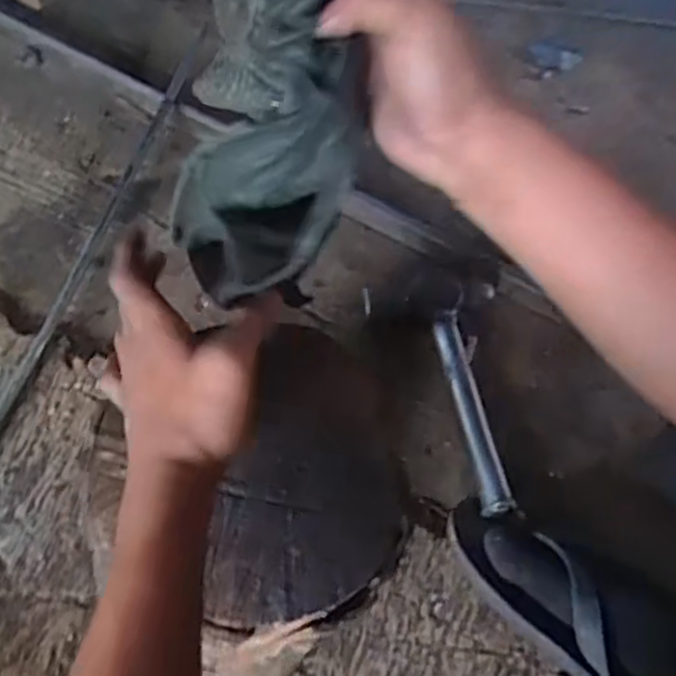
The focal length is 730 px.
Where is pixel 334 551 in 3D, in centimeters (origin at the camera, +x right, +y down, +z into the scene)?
(-0.4, 12.0, 42.3)

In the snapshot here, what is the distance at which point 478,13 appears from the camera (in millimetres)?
1075

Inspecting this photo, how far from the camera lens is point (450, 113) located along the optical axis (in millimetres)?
341

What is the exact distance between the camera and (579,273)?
376 mm

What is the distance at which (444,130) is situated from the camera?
1.137 ft

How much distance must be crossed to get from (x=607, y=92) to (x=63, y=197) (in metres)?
0.735

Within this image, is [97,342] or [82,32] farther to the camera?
[82,32]

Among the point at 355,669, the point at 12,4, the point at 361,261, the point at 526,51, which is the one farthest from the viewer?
the point at 526,51

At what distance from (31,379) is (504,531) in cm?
43.0

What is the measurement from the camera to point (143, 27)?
0.973 metres

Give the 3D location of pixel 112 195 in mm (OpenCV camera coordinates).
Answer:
(-247, -157, 773)

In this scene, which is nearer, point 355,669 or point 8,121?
point 355,669

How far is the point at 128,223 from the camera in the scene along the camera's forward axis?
2.533 feet

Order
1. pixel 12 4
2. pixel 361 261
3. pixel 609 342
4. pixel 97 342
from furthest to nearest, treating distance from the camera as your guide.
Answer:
1. pixel 12 4
2. pixel 361 261
3. pixel 97 342
4. pixel 609 342

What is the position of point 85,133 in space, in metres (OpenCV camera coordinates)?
(-0.299, -0.243, 0.828)

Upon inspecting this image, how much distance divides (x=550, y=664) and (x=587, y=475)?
170 millimetres

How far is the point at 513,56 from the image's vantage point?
1060 mm

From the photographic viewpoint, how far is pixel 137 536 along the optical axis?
0.304m

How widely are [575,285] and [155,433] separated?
219mm

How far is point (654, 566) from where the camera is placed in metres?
0.595

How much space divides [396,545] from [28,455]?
34.7cm

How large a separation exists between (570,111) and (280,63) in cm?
72.2
